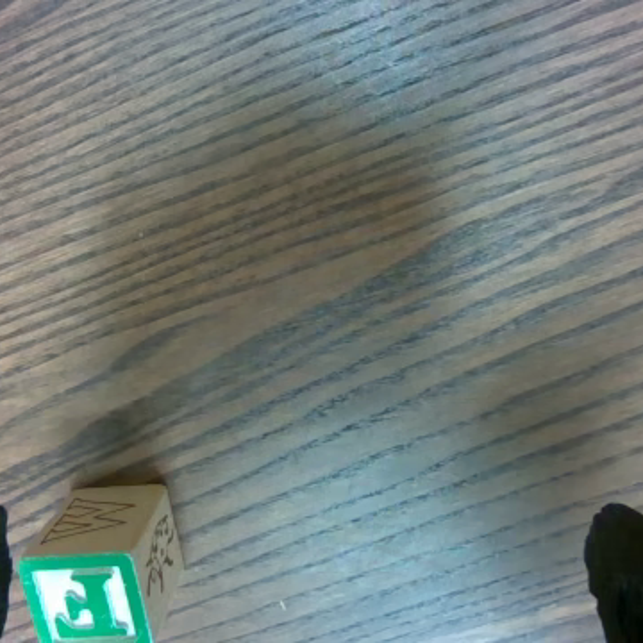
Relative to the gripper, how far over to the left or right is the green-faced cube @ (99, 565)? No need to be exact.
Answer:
5 cm left
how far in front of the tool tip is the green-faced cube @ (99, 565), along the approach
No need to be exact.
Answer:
3 cm
